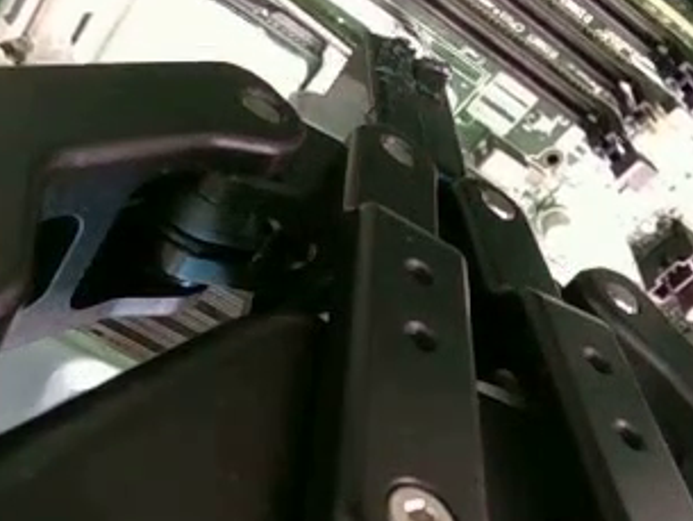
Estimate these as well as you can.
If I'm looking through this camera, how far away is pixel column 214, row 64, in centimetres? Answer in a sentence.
Relative to the camera, pixel column 214, row 64 sits at a depth of 12.0 centimetres.
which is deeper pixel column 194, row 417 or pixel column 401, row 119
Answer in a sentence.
As for pixel column 194, row 417 and pixel column 401, row 119, the farther away is pixel column 401, row 119.
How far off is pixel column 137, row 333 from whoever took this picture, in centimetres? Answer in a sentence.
Measured from the camera, pixel column 137, row 333 is 24.9 centimetres away.
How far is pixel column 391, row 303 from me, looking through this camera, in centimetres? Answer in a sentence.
Measured from the camera, pixel column 391, row 303 is 9.2 centimetres away.
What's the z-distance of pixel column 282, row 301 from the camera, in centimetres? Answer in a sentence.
Measured from the camera, pixel column 282, row 301 is 11.2 centimetres away.
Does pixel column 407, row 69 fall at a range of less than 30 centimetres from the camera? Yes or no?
Yes
